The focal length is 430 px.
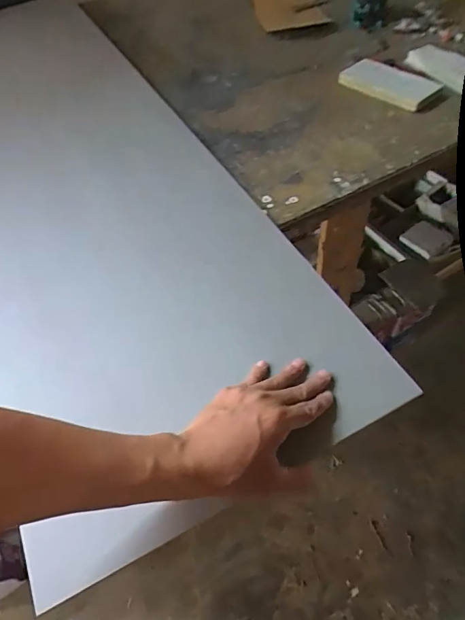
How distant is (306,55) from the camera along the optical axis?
0.934 m

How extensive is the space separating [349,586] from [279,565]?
17.0 centimetres

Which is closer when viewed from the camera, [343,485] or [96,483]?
[96,483]

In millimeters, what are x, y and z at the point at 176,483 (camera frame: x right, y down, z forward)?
(-44, 137, 336)

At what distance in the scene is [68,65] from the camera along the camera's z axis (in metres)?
0.969

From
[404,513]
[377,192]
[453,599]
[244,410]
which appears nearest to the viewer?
[244,410]

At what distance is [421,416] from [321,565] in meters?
0.485

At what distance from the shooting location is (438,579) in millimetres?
1013

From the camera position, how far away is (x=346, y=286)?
91.8 centimetres

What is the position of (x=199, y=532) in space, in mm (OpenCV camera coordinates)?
(-85, 577, 1109)

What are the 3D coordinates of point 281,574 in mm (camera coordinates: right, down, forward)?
(121, 651, 1052)

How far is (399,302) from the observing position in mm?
1178

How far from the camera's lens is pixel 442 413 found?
120.9 centimetres

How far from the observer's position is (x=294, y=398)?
16.03 inches

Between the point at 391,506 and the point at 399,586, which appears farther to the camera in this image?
the point at 391,506

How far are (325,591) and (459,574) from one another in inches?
12.66

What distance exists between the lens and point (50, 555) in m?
0.365

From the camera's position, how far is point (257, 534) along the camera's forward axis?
1102 mm

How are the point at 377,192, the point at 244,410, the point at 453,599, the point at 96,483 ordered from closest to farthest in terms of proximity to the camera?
the point at 96,483
the point at 244,410
the point at 377,192
the point at 453,599

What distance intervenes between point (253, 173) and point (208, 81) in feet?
1.059

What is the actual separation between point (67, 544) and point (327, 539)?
0.892 metres

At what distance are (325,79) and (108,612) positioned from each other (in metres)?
1.272

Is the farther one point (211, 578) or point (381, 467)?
point (381, 467)
